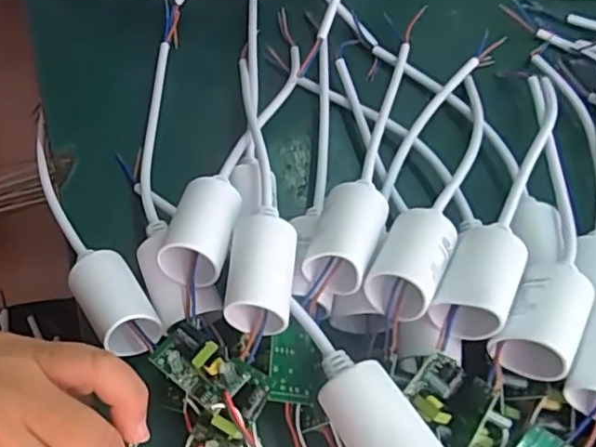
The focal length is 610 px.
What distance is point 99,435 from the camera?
20.3cm

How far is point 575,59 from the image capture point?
1.333 ft

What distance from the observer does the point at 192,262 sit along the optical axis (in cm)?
26.3

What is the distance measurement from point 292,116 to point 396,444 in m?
0.194

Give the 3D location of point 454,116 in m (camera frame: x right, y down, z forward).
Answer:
(0.087, -0.061, 0.370)

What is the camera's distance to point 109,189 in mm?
313

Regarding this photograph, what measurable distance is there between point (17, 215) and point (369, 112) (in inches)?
34.98

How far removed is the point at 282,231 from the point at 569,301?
0.378ft

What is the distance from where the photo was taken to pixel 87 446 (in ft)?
0.658

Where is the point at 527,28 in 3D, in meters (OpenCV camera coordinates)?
(0.142, -0.123, 0.418)

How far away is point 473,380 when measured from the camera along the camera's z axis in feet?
0.891

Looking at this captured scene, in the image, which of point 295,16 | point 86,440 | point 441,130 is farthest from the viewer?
point 295,16

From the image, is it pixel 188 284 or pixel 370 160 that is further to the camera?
pixel 370 160

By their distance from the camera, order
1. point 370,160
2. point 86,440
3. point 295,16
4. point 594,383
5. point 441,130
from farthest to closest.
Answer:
1. point 295,16
2. point 441,130
3. point 370,160
4. point 594,383
5. point 86,440

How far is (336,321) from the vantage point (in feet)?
0.949

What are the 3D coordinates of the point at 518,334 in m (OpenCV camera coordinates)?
(0.084, 0.043, 0.254)

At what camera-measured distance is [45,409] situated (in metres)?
0.200

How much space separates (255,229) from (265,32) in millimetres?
180

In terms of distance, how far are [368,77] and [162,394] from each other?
0.227 metres

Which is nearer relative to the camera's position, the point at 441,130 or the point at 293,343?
the point at 293,343

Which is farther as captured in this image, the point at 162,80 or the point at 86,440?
the point at 162,80

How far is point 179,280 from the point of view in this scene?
10.40 inches

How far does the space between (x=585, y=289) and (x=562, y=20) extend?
230mm
